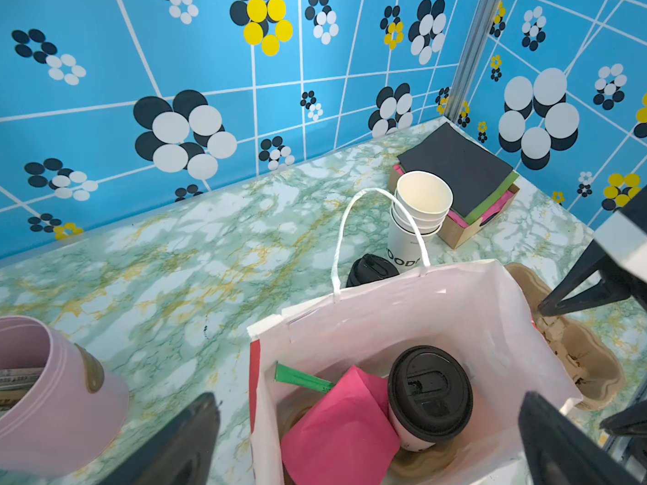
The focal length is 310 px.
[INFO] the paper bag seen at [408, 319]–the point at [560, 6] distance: 29 inches
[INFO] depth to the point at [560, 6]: 23 inches
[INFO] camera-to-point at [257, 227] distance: 24 inches
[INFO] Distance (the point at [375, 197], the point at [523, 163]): 18 inches
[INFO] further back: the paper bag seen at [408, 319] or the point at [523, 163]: The point at [523, 163]
